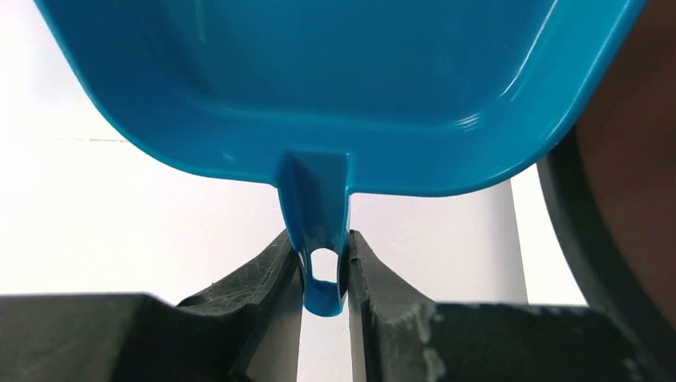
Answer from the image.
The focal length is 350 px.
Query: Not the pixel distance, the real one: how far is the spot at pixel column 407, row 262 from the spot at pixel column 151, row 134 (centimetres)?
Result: 54.8 centimetres
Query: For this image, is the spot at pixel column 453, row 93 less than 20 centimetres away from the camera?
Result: yes
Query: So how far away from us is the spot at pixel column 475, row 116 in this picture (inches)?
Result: 4.0 inches
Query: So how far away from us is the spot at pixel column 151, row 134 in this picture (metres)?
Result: 0.096 metres
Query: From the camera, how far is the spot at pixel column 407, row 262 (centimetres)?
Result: 59.7 centimetres
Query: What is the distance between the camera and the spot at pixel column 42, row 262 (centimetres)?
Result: 56.8 centimetres
